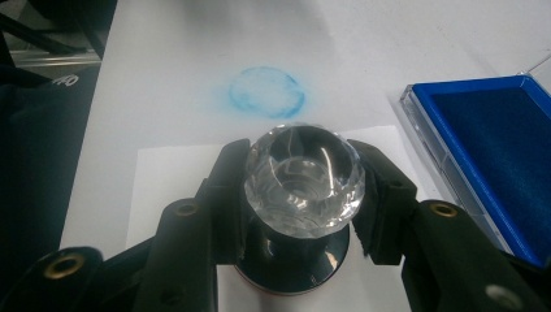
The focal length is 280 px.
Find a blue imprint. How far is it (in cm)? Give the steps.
Location: (267, 94)
Edge pixels: (233, 83), (304, 101)
Size in the image = √((304 - 233)² + (101 - 83)²) = 73 px
Actual size ≈ 4.7 cm
Depth = focal length × actual size / size in the image = 280 × 4.7 / 73 = 18.0 cm
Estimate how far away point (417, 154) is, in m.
0.162
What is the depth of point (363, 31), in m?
0.225
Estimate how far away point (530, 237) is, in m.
0.125
